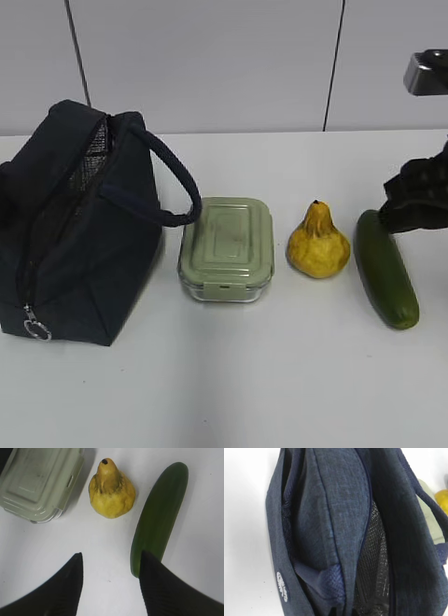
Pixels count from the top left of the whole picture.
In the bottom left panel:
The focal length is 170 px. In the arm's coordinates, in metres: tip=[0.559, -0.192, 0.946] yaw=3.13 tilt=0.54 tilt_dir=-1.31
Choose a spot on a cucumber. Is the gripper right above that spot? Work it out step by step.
Cucumber: at (161, 514)
Where the gripper would land: (124, 550)
Offset right in the image ≈ 0.053 m
Offset up in the image ≈ 0.051 m
Image right, in the arm's axes = (cos(yaw), sin(yaw)) = (cos(3.13), sin(3.13)) = (-1.000, 0.012)
Image up, in the arm's axes = (-sin(yaw), cos(yaw)) = (-0.012, -1.000)
Move = offset right * image right + offset up * image up = 0.053 * (-1.000, 0.012) + 0.051 * (-0.012, -1.000) = (-0.054, -0.050) m
Goal = tip + move = (0.559, -0.192) + (-0.054, -0.050) = (0.505, -0.242) m
Length of the move = sqrt((-0.054)^2 + (-0.050)^2) = 0.074 m
Lined up (within 0.02 m)? 0.074 >= 0.02, so no
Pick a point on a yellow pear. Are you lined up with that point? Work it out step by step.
Yellow pear: at (112, 494)
Where the gripper would land: (124, 550)
Offset right in the image ≈ -0.012 m
Offset up in the image ≈ 0.077 m
Image right, in the arm's axes = (cos(yaw), sin(yaw)) = (cos(3.13), sin(3.13)) = (-1.000, 0.012)
Image up, in the arm's axes = (-sin(yaw), cos(yaw)) = (-0.012, -1.000)
Move = offset right * image right + offset up * image up = -0.012 * (-1.000, 0.012) + 0.077 * (-0.012, -1.000) = (0.011, -0.077) m
Goal = tip + move = (0.559, -0.192) + (0.011, -0.077) = (0.570, -0.269) m
Length of the move = sqrt(0.011^2 + (-0.077)^2) = 0.078 m
Lined up (within 0.02 m)? 0.078 >= 0.02, so no
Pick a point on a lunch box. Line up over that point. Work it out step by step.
Lunch box: at (38, 479)
Where the gripper would land: (124, 550)
Offset right in the image ≈ -0.120 m
Offset up in the image ≈ 0.105 m
Image right, in the arm's axes = (cos(yaw), sin(yaw)) = (cos(3.13), sin(3.13)) = (-1.000, 0.012)
Image up, in the arm's axes = (-sin(yaw), cos(yaw)) = (-0.012, -1.000)
Move = offset right * image right + offset up * image up = -0.120 * (-1.000, 0.012) + 0.105 * (-0.012, -1.000) = (0.119, -0.106) m
Goal = tip + move = (0.559, -0.192) + (0.119, -0.106) = (0.678, -0.298) m
Length of the move = sqrt(0.119^2 + (-0.106)^2) = 0.159 m
Lined up before the move (within 0.02 m)? 0.159 >= 0.02, so no
